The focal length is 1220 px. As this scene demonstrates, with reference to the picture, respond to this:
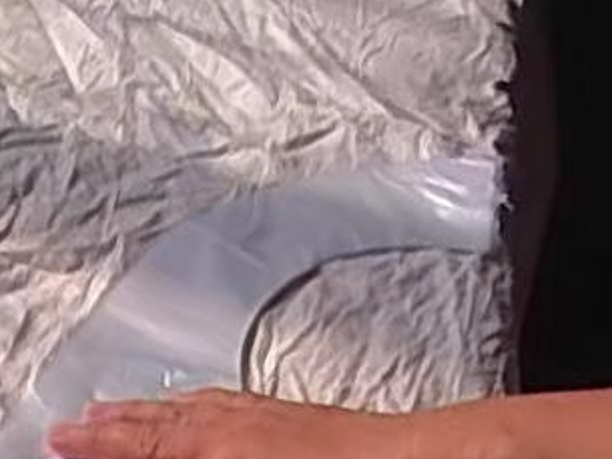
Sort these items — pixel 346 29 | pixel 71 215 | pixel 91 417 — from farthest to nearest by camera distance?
pixel 346 29
pixel 71 215
pixel 91 417

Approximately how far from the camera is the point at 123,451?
1.570 ft

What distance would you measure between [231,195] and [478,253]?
13.0 cm

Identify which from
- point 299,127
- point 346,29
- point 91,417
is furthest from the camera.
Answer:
point 346,29

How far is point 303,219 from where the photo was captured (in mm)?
625

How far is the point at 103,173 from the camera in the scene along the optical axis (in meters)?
0.645

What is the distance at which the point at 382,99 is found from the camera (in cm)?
72.9

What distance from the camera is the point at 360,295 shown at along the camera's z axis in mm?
587

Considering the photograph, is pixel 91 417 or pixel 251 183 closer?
pixel 91 417

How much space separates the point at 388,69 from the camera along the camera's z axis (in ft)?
2.486

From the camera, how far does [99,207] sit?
621 millimetres

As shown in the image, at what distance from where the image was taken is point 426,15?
82.4 cm

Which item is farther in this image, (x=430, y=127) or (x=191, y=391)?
(x=430, y=127)

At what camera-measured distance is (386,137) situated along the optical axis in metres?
0.683

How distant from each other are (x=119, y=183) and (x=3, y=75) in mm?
135

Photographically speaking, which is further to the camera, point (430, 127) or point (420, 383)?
point (430, 127)

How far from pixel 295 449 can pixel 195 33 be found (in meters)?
0.385

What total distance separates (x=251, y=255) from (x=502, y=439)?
203 mm

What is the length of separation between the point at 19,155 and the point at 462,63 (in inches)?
11.42

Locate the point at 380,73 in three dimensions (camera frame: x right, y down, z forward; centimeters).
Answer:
(4.6, -9.7, 75.2)

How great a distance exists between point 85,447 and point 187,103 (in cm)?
27.5

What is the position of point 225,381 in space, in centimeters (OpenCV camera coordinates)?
(-3.5, 6.5, 52.7)

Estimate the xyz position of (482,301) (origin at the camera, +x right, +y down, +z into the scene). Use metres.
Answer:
(0.084, 0.034, 0.594)
